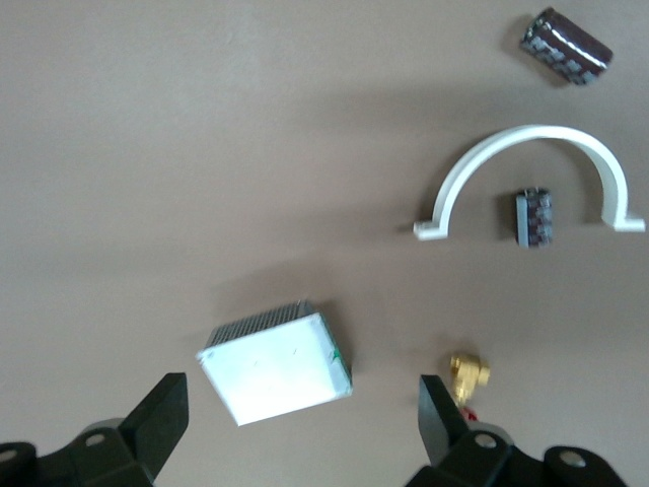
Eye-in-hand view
Prompt: Tell me if the grey box seen at column 276, row 368 would slide into a 7cm opening without touching the sides. (yes/no)
Response: no

Prompt: Farther one, the dark cylindrical capacitor seen at column 567, row 48 or the grey box seen at column 276, row 368?
Response: the grey box

Prompt: Sanity check: how long is the dark cylindrical capacitor seen at column 567, row 48 really?
Response: 6.7cm

Prompt: Quick question, how long is the smaller capacitor seen at column 534, row 215?
Response: 5.3cm

